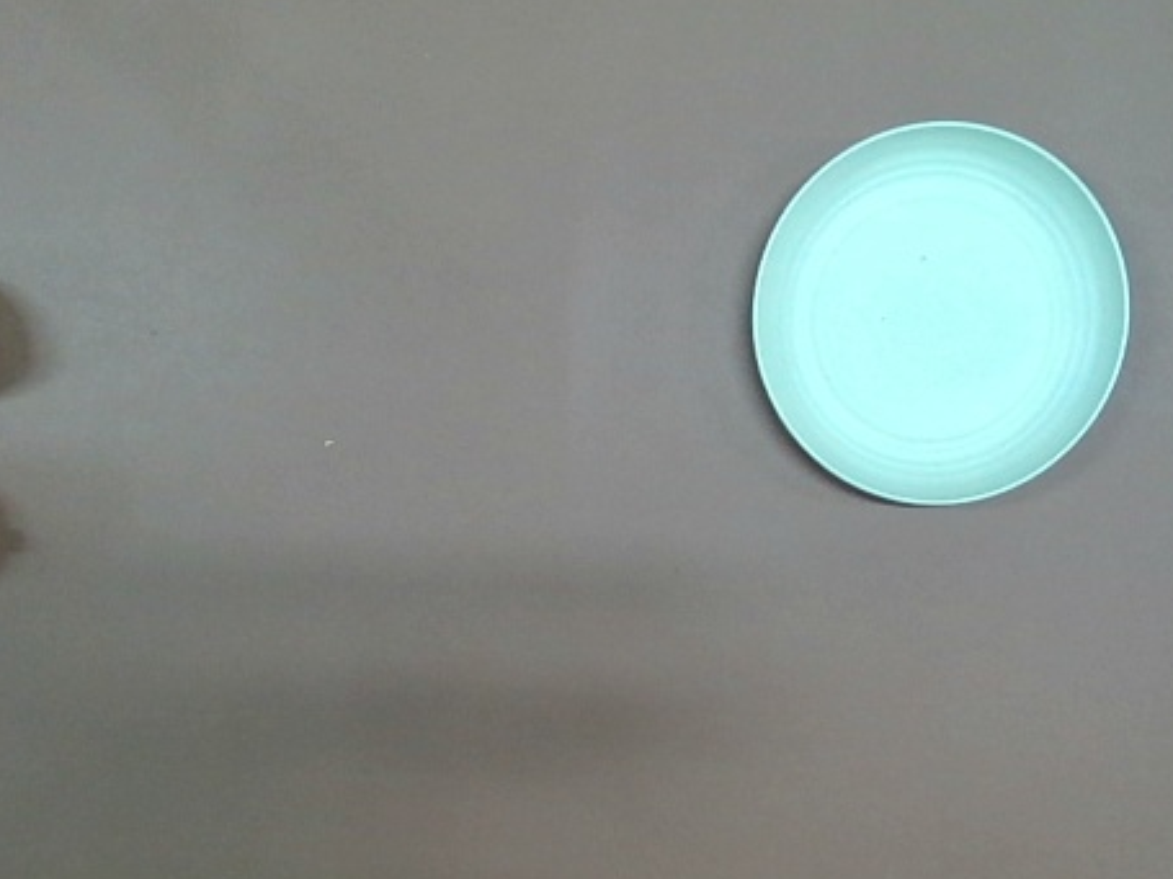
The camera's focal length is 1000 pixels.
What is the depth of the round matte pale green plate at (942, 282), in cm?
58.5
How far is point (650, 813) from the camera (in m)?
0.66
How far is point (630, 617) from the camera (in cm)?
64.1
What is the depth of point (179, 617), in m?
0.65
